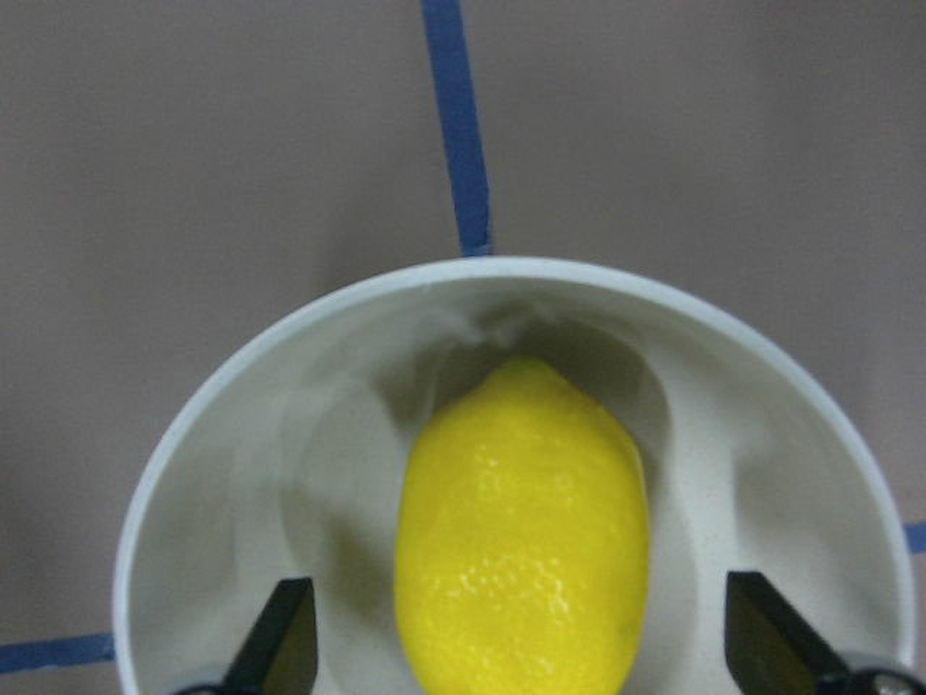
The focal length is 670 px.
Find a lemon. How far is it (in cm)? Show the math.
Position in the image: (521, 540)
Endpoints: (398, 526), (647, 526)
Apparent size = 647 - 398 = 249 px
Actual size ~ 5.5 cm
Depth = focal length * actual size / apparent size = 670 * 5.5 / 249 = 14.8 cm
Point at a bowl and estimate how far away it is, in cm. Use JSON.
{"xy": [219, 478], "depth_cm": 14.3}
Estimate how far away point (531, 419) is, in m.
0.14
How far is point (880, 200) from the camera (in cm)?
17.2
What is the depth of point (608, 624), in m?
0.14
